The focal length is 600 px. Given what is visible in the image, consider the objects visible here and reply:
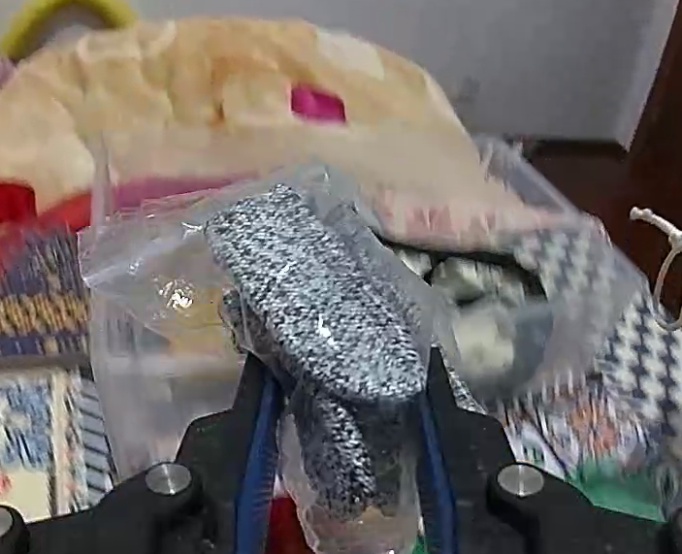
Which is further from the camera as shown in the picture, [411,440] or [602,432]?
[602,432]

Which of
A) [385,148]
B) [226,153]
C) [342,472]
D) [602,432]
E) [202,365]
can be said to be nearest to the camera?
[342,472]

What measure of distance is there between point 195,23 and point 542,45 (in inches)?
60.80

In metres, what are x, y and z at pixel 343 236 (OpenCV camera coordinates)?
(0.001, -0.009, 0.127)

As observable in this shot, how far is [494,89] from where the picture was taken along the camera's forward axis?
2.00 m

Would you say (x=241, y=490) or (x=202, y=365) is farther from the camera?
(x=202, y=365)

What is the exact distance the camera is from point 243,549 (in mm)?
75

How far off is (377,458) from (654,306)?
0.36 metres

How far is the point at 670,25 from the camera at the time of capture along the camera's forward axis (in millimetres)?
2000

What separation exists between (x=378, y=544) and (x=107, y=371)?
11.5cm

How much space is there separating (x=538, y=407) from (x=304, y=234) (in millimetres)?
225

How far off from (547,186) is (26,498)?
324mm

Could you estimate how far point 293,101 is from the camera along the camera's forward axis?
2.632 feet

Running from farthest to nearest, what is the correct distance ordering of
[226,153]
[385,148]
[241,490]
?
1. [385,148]
2. [226,153]
3. [241,490]

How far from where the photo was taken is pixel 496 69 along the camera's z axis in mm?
1947

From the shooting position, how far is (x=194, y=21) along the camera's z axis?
0.83 meters

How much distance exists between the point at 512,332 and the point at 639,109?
96.21 inches

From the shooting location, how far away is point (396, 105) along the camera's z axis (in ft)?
2.91

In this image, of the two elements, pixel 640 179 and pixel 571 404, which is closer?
pixel 571 404

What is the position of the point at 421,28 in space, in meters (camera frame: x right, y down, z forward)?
(0.255, -0.778, 1.752)

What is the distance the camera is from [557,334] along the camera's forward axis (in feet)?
0.89

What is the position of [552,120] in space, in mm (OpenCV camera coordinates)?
(840, -607, 2202)

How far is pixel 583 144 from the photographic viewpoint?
2.35 meters
